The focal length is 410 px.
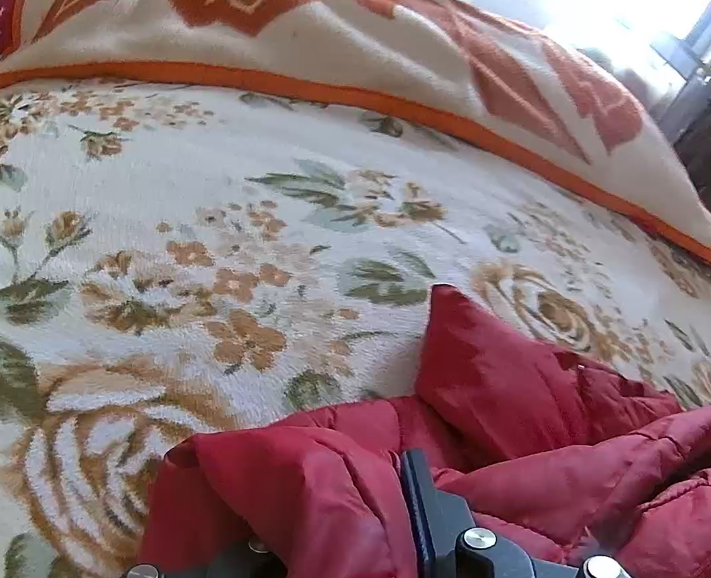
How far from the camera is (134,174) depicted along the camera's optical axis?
299 millimetres

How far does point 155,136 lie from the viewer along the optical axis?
0.339 meters

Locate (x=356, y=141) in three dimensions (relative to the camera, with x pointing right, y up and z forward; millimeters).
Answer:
(1, 169, 453)

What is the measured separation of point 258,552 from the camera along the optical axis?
7.4cm

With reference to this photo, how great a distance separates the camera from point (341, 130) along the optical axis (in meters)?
0.459

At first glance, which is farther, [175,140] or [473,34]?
[473,34]

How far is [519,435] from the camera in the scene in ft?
0.748

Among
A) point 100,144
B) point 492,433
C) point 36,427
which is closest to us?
point 36,427

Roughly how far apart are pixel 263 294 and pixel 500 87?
0.553 meters

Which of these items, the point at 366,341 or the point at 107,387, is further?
the point at 366,341

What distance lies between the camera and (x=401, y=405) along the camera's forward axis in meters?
0.245

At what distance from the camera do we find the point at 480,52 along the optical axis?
1.967ft

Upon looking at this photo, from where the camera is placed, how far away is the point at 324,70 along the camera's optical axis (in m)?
0.516

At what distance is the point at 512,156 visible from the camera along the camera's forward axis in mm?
617

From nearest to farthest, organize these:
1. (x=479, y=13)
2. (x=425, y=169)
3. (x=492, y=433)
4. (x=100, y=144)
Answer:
(x=492, y=433) → (x=100, y=144) → (x=425, y=169) → (x=479, y=13)

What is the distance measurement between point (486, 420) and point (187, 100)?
16.76 inches

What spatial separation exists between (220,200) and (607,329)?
423mm

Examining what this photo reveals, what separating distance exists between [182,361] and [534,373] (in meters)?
0.221

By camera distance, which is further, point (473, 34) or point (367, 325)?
point (473, 34)

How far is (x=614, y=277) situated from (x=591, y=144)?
29.8cm

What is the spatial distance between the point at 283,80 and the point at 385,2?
0.863 ft

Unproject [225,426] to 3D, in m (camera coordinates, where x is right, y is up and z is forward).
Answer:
(-0.069, -0.071, 0.204)

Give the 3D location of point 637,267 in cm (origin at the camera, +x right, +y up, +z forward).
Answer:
(46.1, 5.4, 57.3)
